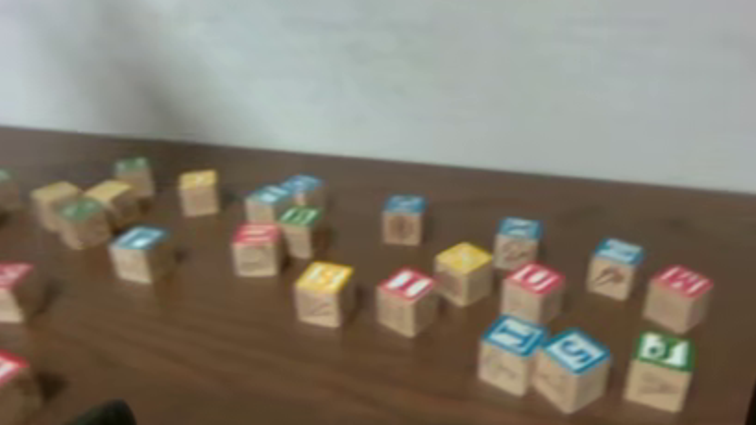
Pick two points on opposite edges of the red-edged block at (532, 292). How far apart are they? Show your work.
True size ≈ 4.1 cm
Edges: (503, 283), (561, 301)
Size in the image = √((561 − 503)² + (301 − 283)²) = 61 px
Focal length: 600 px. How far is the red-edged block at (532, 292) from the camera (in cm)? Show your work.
Distance = focal length × true size ÷ size in the image = 600 × 4.1 ÷ 61 = 40.3 cm
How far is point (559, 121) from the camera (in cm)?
59.6
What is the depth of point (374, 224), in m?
0.531
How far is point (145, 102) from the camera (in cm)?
69.3
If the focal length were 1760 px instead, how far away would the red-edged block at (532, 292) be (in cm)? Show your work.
Distance = focal length × true size ÷ size in the image = 1760 × 4.1 ÷ 61 = 118.3 cm
